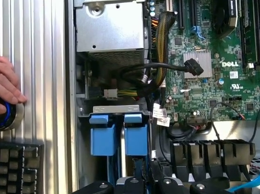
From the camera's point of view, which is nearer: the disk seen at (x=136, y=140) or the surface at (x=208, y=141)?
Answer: the disk seen at (x=136, y=140)
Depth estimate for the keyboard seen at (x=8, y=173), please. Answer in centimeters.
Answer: 31.0 centimeters
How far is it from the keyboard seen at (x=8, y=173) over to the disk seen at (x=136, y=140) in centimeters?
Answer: 26.3 centimeters
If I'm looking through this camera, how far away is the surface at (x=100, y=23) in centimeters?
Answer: 17.1 centimeters
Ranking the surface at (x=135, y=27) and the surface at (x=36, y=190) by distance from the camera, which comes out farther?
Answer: the surface at (x=36, y=190)
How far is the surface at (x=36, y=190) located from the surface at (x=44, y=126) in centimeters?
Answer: 11.0 centimeters
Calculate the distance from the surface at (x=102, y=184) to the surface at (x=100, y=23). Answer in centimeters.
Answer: 13.5 centimeters
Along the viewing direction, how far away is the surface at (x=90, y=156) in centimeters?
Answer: 20.9 centimeters
